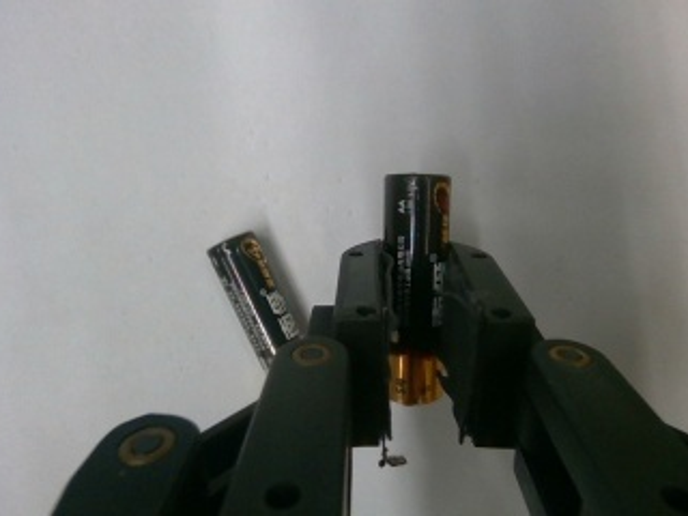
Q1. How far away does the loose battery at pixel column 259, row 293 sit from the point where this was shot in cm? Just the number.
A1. 13.0

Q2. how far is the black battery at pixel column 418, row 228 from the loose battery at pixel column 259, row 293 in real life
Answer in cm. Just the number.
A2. 5.9

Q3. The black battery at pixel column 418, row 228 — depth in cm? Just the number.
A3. 8.7

